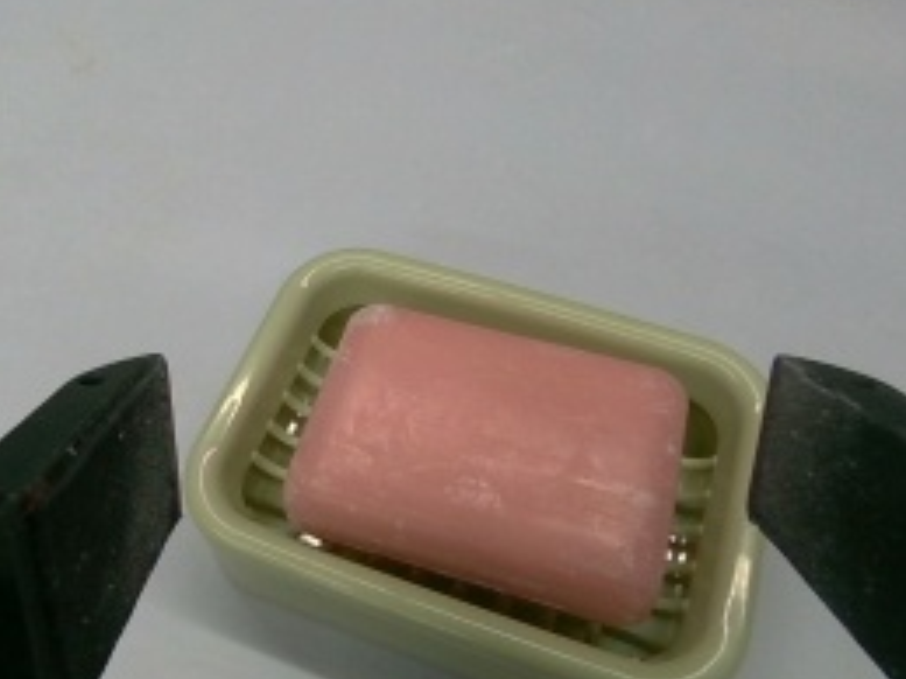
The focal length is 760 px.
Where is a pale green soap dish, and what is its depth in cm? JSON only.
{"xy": [617, 677], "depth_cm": 14.2}
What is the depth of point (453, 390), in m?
0.158
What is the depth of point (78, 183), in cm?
25.8
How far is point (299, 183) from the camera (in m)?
0.253
